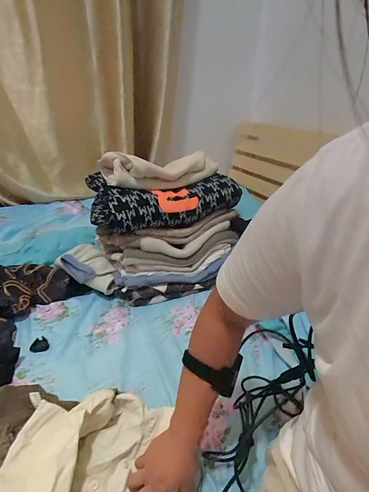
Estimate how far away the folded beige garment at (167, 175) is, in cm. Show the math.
Edge pixels: (99, 170), (217, 169)
Real span ≈ 34.9 cm
Apparent span = √((217 − 99)² + (170 − 169)²) = 118 px
Focal length ≈ 300 px
Depth = focal length × real span ÷ apparent span = 300 × 34.9 ÷ 118 = 88.7 cm
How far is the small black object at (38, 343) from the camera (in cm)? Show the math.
Edge pixels: (29, 346), (49, 346)
Real span ≈ 4.8 cm
Apparent span = 49 − 29 = 20 px
Depth = focal length × real span ÷ apparent span = 300 × 4.8 ÷ 20 = 72.0 cm
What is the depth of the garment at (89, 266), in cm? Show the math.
Edge pixels: (68, 250), (116, 289)
Real span ≈ 18.5 cm
Apparent span = √((116 − 68)² + (289 − 250)²) = 62 px
Depth = focal length × real span ÷ apparent span = 300 × 18.5 ÷ 62 = 89.5 cm
